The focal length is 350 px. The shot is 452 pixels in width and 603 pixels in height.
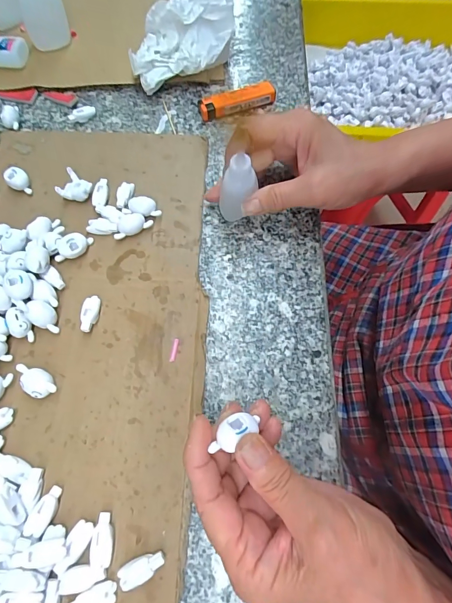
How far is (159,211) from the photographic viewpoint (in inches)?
12.12

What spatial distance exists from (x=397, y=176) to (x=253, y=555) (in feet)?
0.909

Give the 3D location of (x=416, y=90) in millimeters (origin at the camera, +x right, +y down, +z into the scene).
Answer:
(368, -408, 709)

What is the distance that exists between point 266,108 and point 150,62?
0.129m

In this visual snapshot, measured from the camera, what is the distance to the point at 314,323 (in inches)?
11.05

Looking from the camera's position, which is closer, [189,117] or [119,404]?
[119,404]

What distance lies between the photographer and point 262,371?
0.865 ft

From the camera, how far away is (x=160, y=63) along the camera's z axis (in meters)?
0.369

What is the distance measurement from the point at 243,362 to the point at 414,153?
207 mm

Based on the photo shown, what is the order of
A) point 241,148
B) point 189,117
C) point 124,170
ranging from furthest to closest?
1. point 189,117
2. point 124,170
3. point 241,148

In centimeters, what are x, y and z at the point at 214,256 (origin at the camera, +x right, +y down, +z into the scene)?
(-1.0, -3.9, 30.5)

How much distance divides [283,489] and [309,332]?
0.131 m

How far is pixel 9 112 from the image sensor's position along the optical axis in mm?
353

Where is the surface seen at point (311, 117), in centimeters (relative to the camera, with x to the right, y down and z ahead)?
(6.3, -13.7, 26.8)

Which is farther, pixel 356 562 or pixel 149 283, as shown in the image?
pixel 149 283

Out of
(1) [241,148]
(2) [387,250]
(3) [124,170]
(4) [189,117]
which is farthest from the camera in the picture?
(2) [387,250]

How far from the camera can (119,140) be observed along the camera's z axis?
0.350 meters

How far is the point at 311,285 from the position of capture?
29.5cm

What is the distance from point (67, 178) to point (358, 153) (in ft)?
0.833

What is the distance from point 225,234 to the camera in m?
0.313

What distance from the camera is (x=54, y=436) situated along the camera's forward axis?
23.8 centimetres

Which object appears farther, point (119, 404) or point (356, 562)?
point (119, 404)

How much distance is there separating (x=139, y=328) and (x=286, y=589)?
18.6cm
